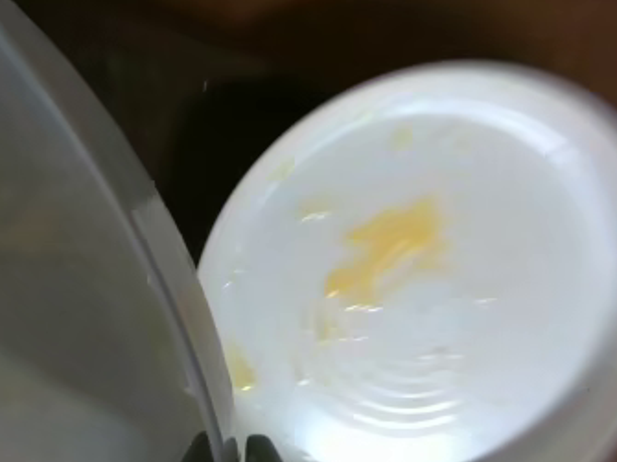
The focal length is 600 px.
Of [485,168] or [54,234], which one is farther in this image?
[485,168]

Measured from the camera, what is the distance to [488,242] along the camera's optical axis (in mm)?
247

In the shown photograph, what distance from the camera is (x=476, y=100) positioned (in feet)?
0.724

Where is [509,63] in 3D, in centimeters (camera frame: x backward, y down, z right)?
(-25.1, -6.7, 7.9)

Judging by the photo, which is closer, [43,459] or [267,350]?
[43,459]

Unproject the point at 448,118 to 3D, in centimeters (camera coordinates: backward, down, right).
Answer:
(-22.5, -4.0, 4.9)

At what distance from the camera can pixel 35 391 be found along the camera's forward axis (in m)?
0.137

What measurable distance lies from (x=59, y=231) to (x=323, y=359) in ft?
0.473

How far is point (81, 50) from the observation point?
0.214 meters

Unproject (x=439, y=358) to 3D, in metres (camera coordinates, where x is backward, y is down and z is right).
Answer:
(-0.255, 0.053, 0.053)

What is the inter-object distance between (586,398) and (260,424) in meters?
0.136

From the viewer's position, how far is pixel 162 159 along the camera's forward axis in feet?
0.735

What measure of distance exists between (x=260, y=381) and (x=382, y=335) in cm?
5.3

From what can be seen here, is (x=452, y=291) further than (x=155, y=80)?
Yes

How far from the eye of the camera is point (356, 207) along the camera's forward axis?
0.236 meters

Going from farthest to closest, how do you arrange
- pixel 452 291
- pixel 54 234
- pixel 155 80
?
1. pixel 452 291
2. pixel 155 80
3. pixel 54 234

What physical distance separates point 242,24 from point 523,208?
13.0 centimetres

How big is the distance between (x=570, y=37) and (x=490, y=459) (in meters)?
0.178

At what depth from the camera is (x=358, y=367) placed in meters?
0.248

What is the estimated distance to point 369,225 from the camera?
23.9 centimetres

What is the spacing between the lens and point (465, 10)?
0.244 meters

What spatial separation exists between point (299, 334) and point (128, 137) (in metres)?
0.102

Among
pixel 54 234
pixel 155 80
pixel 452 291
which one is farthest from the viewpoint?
pixel 452 291
